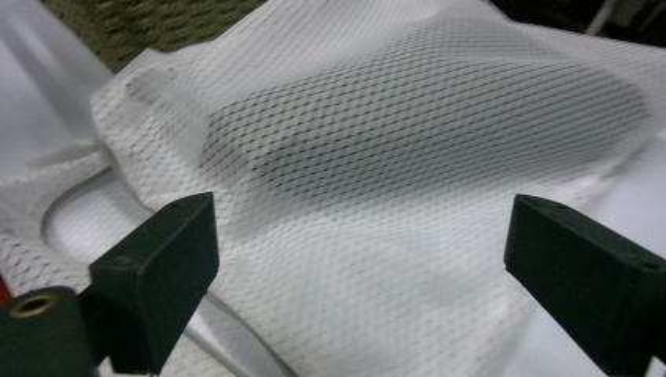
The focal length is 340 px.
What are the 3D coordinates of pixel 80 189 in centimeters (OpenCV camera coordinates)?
(-18.1, 0.1, 24.4)

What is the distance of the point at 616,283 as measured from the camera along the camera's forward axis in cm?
6.5

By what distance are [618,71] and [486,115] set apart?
9.7cm

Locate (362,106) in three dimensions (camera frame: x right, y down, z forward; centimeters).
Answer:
(1.8, -5.1, 21.2)

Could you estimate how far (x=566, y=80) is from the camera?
0.223 m

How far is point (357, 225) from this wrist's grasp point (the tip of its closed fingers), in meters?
0.123

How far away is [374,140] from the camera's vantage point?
218 mm

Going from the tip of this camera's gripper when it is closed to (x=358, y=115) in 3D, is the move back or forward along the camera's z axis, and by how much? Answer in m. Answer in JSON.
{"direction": "forward", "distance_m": 0.100}

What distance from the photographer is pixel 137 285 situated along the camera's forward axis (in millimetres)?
62

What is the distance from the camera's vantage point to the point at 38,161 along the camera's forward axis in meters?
0.255

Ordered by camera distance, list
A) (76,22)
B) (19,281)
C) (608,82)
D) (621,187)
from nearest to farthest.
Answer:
(19,281), (608,82), (621,187), (76,22)

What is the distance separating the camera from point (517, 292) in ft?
0.683

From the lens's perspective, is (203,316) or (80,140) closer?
(203,316)

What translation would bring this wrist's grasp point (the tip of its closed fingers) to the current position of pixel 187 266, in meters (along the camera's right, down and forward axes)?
(-0.043, 0.012, -0.033)

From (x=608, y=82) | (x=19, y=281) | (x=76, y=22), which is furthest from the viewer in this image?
(x=76, y=22)

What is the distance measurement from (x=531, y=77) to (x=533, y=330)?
0.512 feet

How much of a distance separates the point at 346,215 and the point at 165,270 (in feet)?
0.568

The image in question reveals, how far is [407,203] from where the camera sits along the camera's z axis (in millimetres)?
240

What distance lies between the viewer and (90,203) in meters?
0.237

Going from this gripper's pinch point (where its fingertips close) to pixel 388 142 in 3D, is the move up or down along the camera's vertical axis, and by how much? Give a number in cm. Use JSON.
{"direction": "up", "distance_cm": 3.6}

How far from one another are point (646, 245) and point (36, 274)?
1.262ft

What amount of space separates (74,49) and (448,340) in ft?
1.456

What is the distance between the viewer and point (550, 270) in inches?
3.24

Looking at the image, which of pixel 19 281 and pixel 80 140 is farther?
pixel 80 140

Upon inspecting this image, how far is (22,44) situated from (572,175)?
1.773 feet

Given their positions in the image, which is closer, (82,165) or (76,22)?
(82,165)

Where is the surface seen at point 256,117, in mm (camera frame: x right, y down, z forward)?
(-47, -44, 212)
